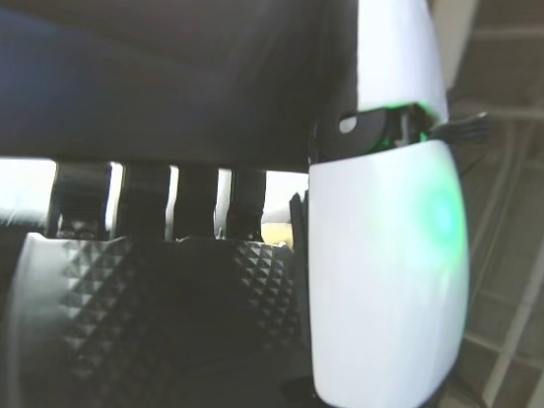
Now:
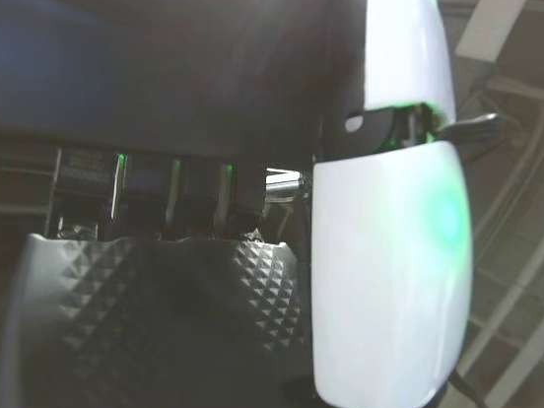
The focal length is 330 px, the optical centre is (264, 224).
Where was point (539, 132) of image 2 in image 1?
[511, 147]
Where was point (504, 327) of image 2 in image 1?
[520, 348]
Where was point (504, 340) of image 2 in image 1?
[523, 362]
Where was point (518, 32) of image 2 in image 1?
[470, 57]
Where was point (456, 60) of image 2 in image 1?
hidden
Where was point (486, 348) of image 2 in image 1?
[507, 373]
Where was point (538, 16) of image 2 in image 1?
[485, 40]
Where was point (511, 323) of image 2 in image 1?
[527, 343]
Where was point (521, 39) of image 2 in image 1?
[474, 63]
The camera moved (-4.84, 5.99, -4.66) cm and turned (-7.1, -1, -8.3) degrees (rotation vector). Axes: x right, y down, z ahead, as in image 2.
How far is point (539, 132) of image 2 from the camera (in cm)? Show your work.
In image 1: (511, 147)
Lens distortion: too large to triangulate
Estimated depth ≈ 153.1 cm
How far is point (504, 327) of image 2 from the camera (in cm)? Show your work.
In image 1: (520, 348)
Lens distortion: too large to triangulate
Estimated depth ≈ 174.2 cm
